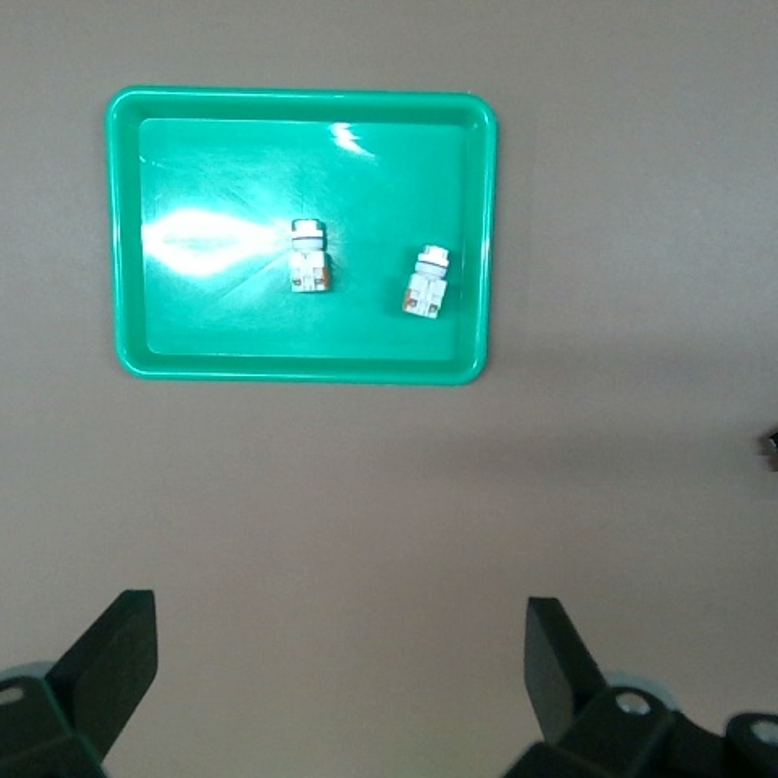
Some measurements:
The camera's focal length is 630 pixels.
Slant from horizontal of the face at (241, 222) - 0°
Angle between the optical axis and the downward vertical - 10°
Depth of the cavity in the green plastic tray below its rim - 20 mm
